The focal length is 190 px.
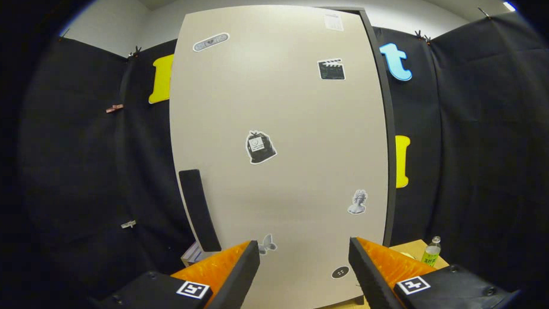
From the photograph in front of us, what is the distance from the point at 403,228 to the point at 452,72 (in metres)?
1.16

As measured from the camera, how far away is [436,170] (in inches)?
34.28

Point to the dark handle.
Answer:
(199, 209)

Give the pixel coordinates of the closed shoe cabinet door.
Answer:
[280, 164]

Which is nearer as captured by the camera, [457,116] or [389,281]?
[389,281]

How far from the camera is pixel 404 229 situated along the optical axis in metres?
0.93

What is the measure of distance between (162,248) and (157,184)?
441 mm

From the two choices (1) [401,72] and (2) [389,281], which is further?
(1) [401,72]

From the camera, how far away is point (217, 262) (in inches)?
4.28

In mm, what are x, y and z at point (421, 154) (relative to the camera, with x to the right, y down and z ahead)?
(823, -9, 875)

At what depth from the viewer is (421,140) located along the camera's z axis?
2.849 feet

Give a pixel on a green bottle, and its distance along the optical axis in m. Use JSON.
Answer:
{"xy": [431, 252], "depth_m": 0.424}

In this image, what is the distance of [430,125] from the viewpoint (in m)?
0.85

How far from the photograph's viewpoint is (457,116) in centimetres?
71.2

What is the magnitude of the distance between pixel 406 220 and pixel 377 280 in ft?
3.88

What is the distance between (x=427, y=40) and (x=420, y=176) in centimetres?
110.1

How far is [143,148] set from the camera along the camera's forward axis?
0.86 meters

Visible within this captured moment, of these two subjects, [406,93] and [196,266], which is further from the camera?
[406,93]

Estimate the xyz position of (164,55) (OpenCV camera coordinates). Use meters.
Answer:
(-0.652, -0.633, 0.839)

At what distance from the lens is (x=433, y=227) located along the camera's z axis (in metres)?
0.87
